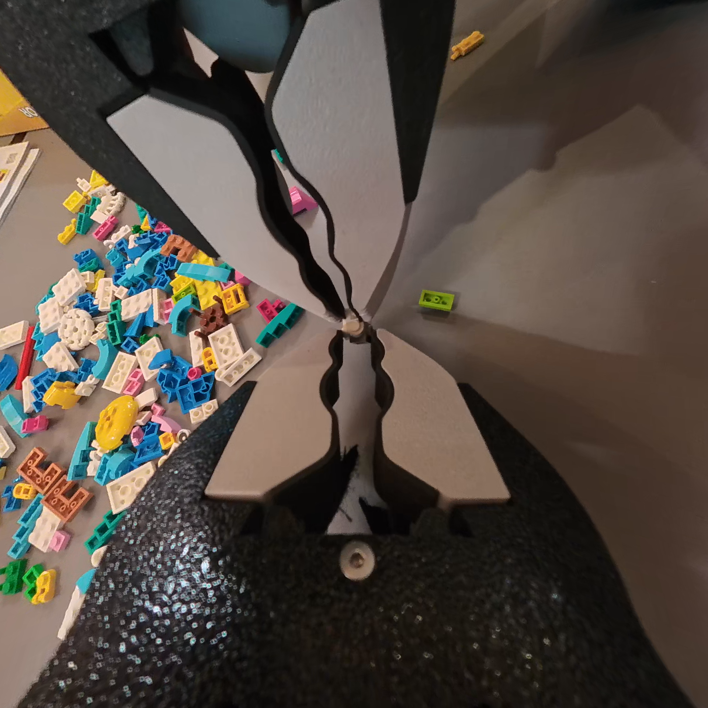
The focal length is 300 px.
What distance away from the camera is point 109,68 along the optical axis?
61 millimetres

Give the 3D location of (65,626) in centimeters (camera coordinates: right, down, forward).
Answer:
(-14.4, 13.6, 14.8)

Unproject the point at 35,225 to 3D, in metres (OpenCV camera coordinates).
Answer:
(-0.279, -0.113, 0.260)

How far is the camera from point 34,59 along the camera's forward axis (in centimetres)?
6.0

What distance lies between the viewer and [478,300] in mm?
150

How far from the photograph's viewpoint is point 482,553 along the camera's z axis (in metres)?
0.051

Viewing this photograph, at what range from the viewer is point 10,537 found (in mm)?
175

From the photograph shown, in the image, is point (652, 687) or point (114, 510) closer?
point (652, 687)

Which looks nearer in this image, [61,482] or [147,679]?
[147,679]

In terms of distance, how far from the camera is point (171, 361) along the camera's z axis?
0.580 feet

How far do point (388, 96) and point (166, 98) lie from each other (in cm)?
4.9

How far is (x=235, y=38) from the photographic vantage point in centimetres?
7.3

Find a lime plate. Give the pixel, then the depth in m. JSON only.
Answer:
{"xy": [436, 300], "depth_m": 0.151}

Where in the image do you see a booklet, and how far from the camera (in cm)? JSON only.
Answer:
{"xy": [19, 174], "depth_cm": 28.6}

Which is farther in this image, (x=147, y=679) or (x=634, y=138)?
(x=634, y=138)

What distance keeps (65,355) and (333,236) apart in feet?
0.707

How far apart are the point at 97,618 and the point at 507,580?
64 millimetres

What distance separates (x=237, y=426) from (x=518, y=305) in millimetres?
136

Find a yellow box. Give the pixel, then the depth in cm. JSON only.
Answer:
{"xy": [11, 107], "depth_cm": 28.6}

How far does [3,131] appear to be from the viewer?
313 millimetres
